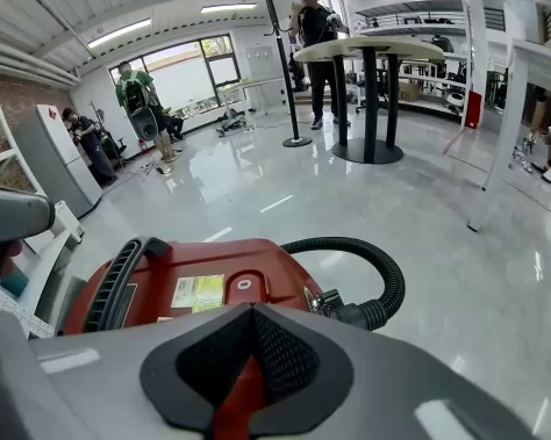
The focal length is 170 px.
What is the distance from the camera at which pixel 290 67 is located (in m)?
4.427

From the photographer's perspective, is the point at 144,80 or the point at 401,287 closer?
the point at 401,287

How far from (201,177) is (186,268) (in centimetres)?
145.2

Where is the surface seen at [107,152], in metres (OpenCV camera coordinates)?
(-3.877, -1.637, 2.898)

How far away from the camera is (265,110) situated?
3.639m

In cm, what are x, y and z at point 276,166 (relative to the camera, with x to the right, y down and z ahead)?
(0.8, -39.8, 128.3)

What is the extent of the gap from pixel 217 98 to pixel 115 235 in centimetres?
504.0

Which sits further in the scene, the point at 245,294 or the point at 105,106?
the point at 105,106

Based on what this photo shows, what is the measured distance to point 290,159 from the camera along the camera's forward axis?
1.343 metres

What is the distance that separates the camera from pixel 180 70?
3.472m

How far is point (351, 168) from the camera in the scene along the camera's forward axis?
42.62 inches

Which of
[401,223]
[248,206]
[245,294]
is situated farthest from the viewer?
[248,206]

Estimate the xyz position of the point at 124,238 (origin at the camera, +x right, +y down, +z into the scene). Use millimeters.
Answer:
(-1014, 125, 938)

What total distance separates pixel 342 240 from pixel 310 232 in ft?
0.972

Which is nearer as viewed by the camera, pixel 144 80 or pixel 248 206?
pixel 248 206

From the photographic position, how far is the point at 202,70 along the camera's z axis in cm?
377.5

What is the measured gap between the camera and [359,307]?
0.228 m

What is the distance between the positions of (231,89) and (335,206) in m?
2.885

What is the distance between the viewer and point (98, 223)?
1.243 metres

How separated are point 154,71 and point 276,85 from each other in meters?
3.446

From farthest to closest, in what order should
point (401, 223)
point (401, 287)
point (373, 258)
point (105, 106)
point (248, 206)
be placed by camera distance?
point (105, 106) → point (248, 206) → point (401, 223) → point (373, 258) → point (401, 287)

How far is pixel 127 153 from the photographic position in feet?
11.684

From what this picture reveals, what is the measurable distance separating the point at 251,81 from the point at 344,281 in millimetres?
3062
